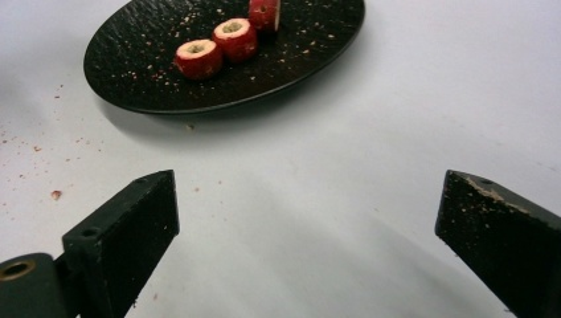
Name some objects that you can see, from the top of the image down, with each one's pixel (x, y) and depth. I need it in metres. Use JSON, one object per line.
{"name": "red cylindrical piece", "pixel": [237, 39], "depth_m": 0.185}
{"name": "red cylindrical piece", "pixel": [196, 58], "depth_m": 0.174}
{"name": "black plate", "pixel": [129, 64], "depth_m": 0.207}

